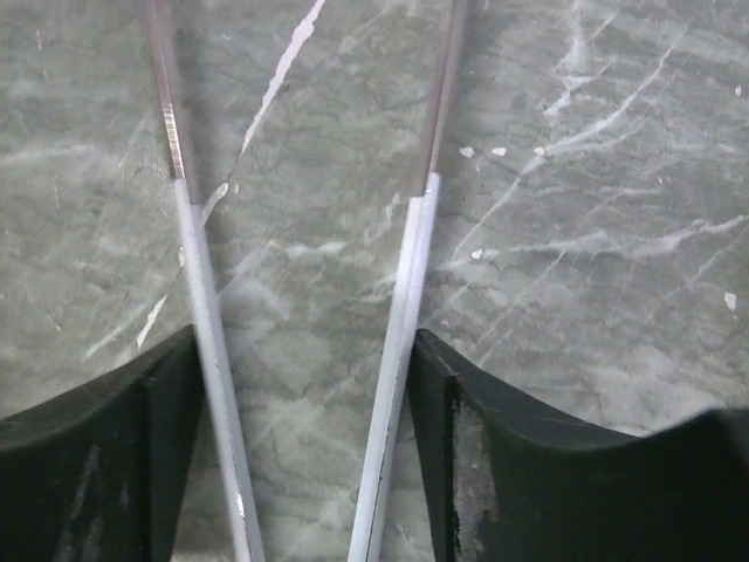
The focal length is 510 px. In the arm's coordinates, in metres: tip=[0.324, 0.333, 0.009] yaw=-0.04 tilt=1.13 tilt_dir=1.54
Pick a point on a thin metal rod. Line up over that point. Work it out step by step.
Thin metal rod: pixel (246, 537)
Spot straight below the gripper: (307, 344)
Gap right in the image ≈ -0.017 m
Gap up in the image ≈ -0.054 m
Image right, in the arm's axes = (cos(yaw), sin(yaw)) = (cos(-0.04), sin(-0.04)) = (0.999, -0.040)
Image up, in the arm's axes = (-sin(yaw), cos(yaw)) = (0.040, 0.999)
Move = gap right · image right + gap up · image up = -0.017 · (0.999, -0.040) + (-0.054) · (0.040, 0.999) = (-0.019, -0.053) m
New position = tip + move = (0.324, 0.333) + (-0.019, -0.053) = (0.305, 0.280) m
Length of the move = √((-0.019)² + (-0.053)²) = 0.056 m
Lined up already (within 0.02 m)? 0.056 ≥ 0.02, so no
